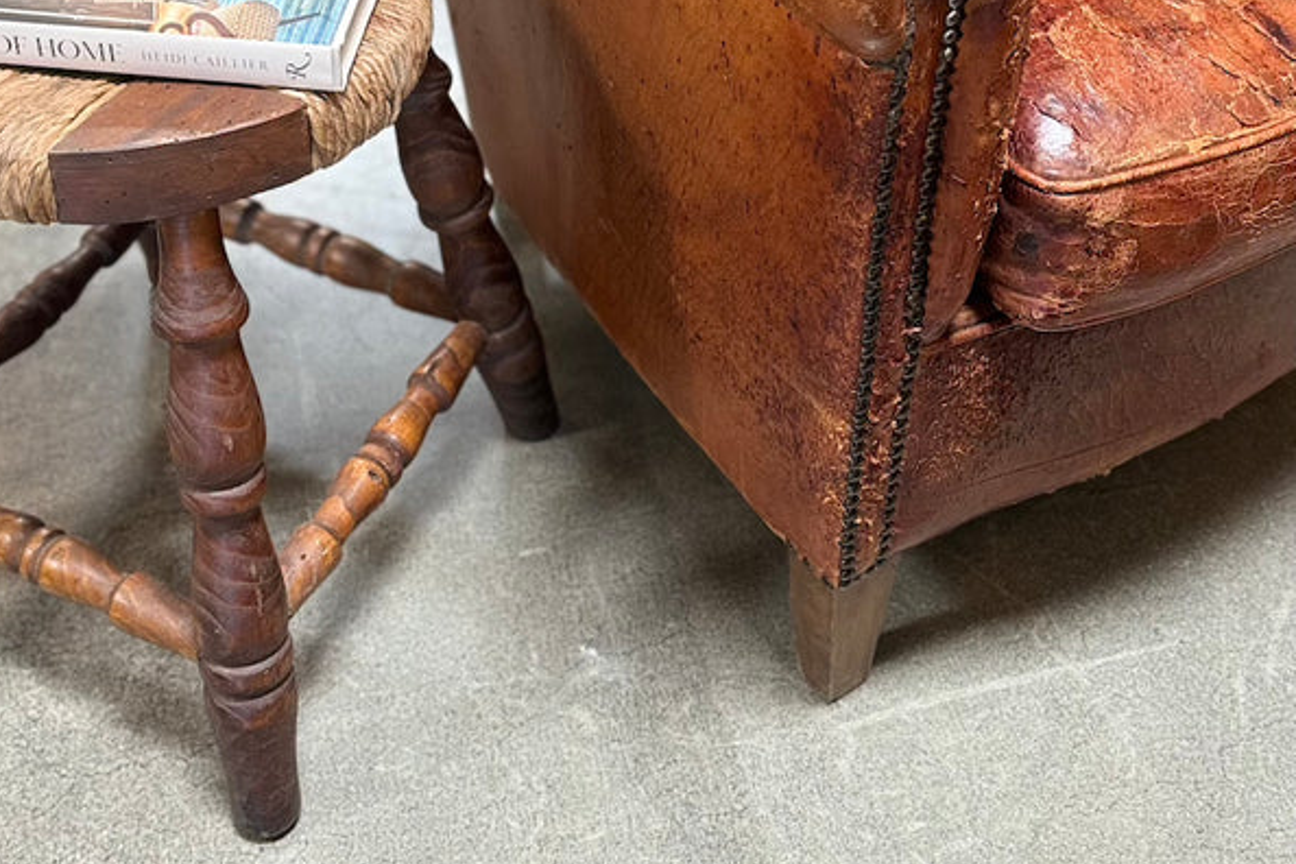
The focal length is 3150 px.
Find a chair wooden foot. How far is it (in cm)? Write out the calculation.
Pixel: (228, 524)
Edges: (186, 217), (271, 838)
Size in the image = sqrt((271 - 186)**2 + (838 - 217)**2) = 627 px
Actual size ~ 33.1 cm
Distance = focal length * actual size / size in the image = 3150 * 33.1 / 627 = 166.3 cm
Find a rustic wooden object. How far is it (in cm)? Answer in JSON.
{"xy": [195, 313], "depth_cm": 162.6}
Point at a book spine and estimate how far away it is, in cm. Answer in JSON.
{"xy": [73, 49], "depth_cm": 158.9}
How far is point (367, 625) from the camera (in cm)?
186.5
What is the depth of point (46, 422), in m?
2.030
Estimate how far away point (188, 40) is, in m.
1.572
